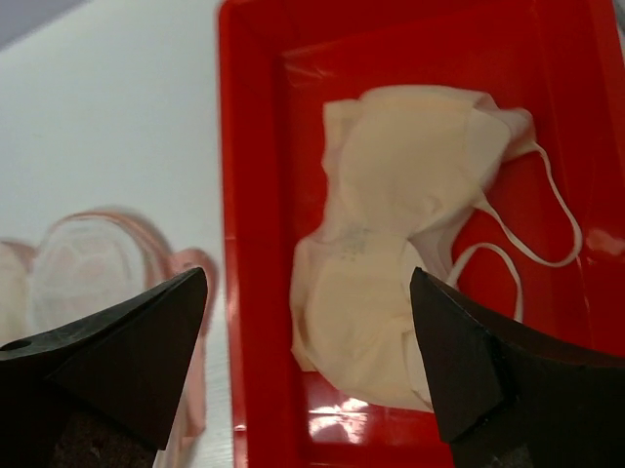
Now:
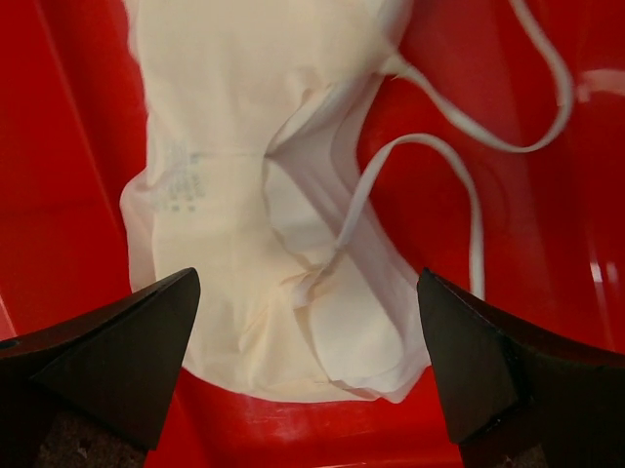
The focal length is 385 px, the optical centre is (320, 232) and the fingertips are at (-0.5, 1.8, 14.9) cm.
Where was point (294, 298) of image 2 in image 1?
[402, 326]
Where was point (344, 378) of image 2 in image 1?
[421, 389]
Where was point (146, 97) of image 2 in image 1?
[337, 193]
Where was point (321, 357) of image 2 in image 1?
[409, 371]
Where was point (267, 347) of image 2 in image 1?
[375, 358]
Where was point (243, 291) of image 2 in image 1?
[367, 317]
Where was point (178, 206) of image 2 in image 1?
[345, 256]
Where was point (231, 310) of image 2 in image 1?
[354, 328]
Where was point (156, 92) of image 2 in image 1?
[346, 191]
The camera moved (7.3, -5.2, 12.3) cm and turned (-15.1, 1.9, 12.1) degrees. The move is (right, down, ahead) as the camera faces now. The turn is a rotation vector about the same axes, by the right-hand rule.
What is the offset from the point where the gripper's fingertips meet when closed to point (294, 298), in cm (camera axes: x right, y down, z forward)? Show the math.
Match in image 1: (402, 326)
Lens distortion: small
With the camera's turn undone = (402, 326) rotated by (15.1, -1.9, -12.1) degrees = (394, 206)
Shift in x = 394 - 294 = 100 px
Pixels from centre = 394 - 320 = 74 px
Depth = (focal length * move right - pixels from centre * move ahead) / shift = (385 * 7.3 - 74 * 12.3) / 100 = (2810.5 - 910.2) / 100 = 1900.3 / 100 = 19.0 cm
Right of the camera = (x - centre x) * depth / focal length = (294 - 320) * 19.0 / 385 = -1.3 cm
Down from the camera = (y - centre y) * depth / focal length = (298 - 232) * 19.0 / 385 = 3.3 cm
Offset = (right, down, depth) - fingertips = (-1.3, 3.3, 19.0) - (-0.5, 1.8, 14.9) = (-0.8, 1.5, 4.1) cm
Between the fingers? no
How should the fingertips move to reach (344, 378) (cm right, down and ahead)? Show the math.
Match in image 1: (421, 389)
Lens distortion: small
With the camera's turn undone = (421, 389) rotated by (15.1, -1.9, -12.1) degrees = (420, 259)
Shift in y = 259 - 378 = -119 px
Pixels from centre = 259 - 232 = 27 px
Depth = (focal length * move down - pixels from centre * move ahead) / shift = (385 * (-5.2) - 27 * 12.3) / (-119) = (-2002 - 332.1) / (-119) = -2334.1 / (-119) = 19.6 cm
Right of the camera = (x - centre x) * depth / focal length = (344 - 320) * 19.6 / 385 = 1.2 cm
Down from the camera = (y - centre y) * depth / focal length = (378 - 232) * 19.6 / 385 = 7.4 cm
Offset = (right, down, depth) - fingertips = (1.2, 7.4, 19.6) - (-0.5, 1.8, 14.9) = (1.7, 5.6, 4.7) cm
Between the fingers? no
